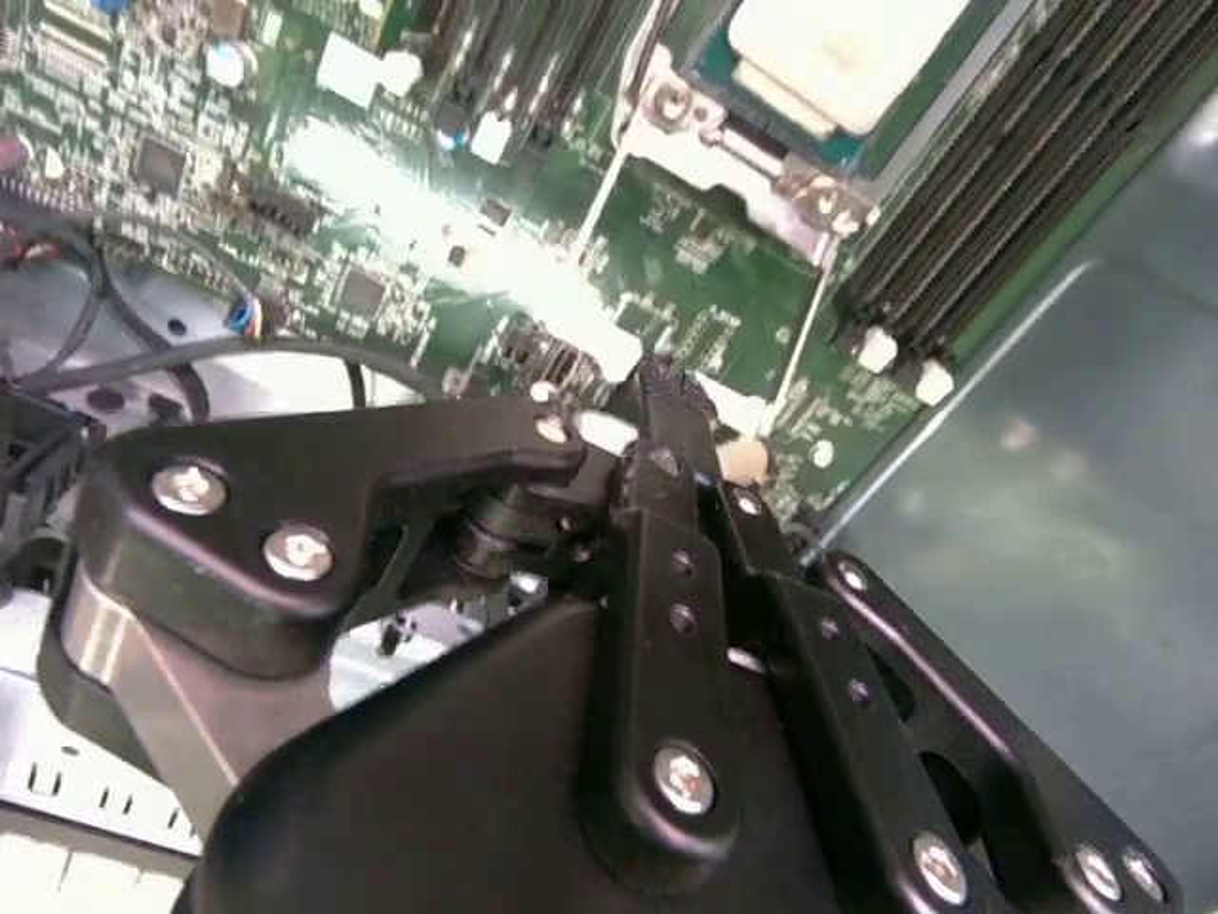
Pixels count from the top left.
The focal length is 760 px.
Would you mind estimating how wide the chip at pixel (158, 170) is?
1.2 cm
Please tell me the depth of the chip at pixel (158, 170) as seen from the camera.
19.5 cm
